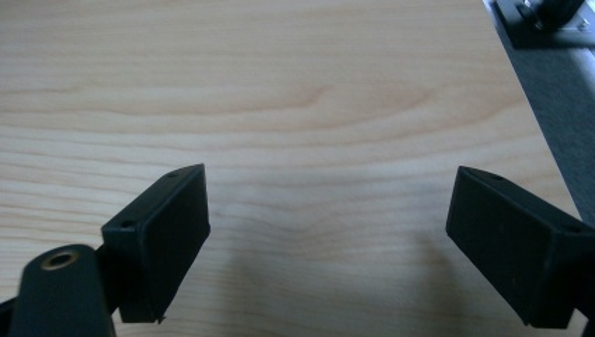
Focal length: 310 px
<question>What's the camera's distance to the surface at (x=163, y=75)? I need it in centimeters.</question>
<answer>16.8 cm</answer>
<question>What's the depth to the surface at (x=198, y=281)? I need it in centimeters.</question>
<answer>10.9 cm</answer>
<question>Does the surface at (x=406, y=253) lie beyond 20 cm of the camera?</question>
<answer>No</answer>
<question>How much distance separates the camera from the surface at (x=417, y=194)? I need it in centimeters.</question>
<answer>12.0 cm</answer>
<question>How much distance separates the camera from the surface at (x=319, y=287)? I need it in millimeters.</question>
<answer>105 mm</answer>
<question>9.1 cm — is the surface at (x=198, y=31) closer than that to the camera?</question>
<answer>No</answer>
